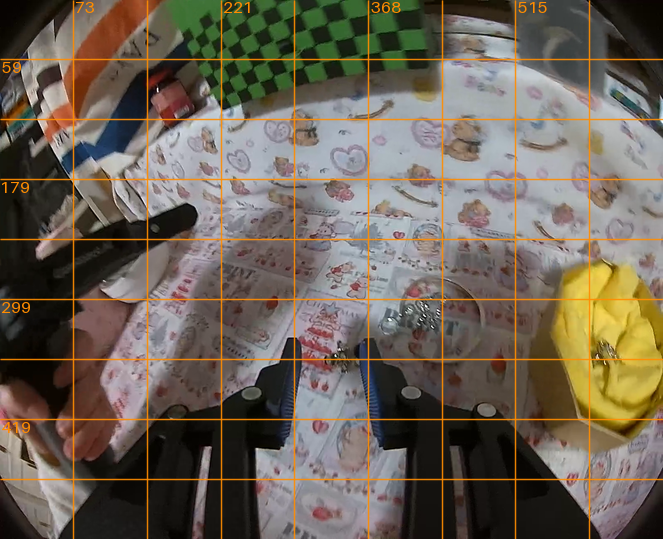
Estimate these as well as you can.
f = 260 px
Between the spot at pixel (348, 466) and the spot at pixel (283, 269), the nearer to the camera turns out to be the spot at pixel (348, 466).
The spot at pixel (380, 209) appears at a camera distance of 9 inches.
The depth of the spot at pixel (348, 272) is 8 inches.
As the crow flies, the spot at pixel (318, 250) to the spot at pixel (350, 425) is 6 inches.
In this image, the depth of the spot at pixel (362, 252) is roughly 8 inches.
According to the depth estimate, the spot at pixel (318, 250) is 9 inches from the camera.
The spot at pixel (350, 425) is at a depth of 5 inches.
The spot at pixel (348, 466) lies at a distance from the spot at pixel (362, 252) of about 7 inches.
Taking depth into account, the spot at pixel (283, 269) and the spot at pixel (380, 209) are 4 inches apart.
